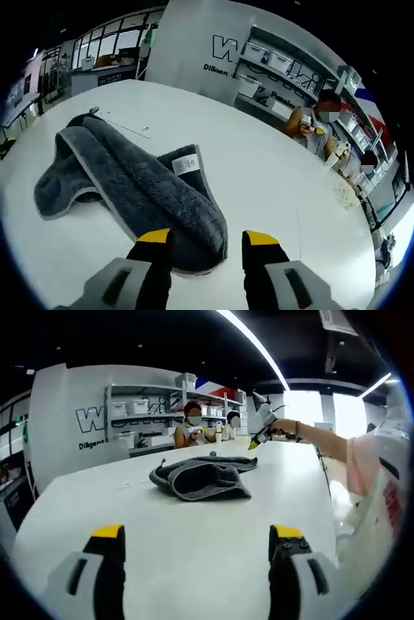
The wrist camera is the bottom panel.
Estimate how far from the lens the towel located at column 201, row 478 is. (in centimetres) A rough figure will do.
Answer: about 39 cm
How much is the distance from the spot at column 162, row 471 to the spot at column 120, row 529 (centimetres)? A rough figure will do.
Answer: about 33 cm
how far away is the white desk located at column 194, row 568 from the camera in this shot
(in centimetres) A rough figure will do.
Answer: about 14 cm
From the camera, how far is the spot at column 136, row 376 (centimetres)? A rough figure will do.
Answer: about 223 cm
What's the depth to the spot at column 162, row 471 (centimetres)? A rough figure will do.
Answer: about 41 cm
